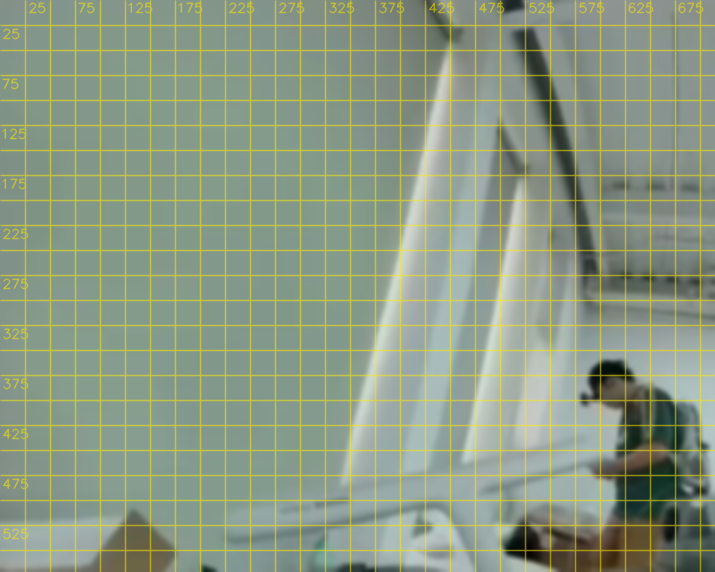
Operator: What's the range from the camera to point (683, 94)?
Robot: 1628 mm
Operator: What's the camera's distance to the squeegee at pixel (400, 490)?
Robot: 195 mm
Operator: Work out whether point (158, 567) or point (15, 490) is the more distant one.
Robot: point (15, 490)
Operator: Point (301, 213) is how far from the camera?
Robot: 990 mm
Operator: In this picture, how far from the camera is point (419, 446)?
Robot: 1161 mm
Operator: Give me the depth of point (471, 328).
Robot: 1785 mm
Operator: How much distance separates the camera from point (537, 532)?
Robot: 2157 mm
